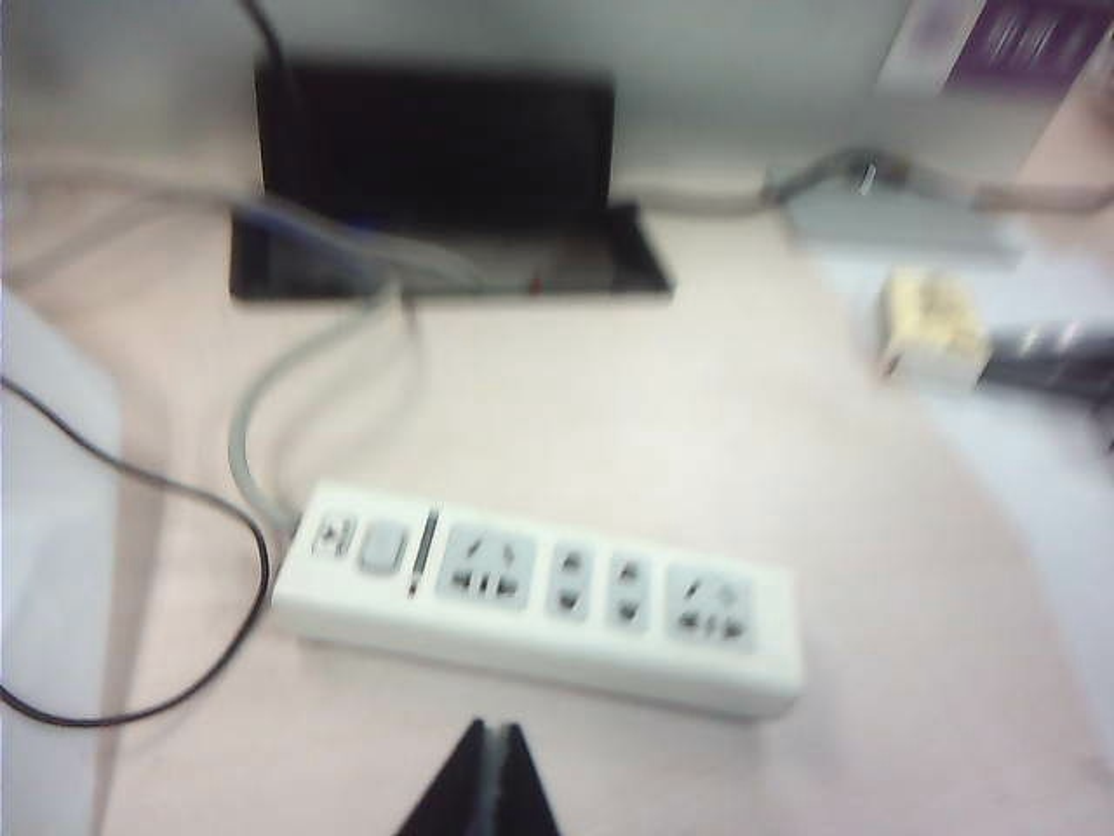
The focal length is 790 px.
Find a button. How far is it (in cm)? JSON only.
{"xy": [380, 556], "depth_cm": 29.5}
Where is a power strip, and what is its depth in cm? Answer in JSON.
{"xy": [458, 584], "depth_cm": 29.3}
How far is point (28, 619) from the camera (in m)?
0.270
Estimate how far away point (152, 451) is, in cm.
35.3
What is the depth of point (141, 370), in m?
0.385
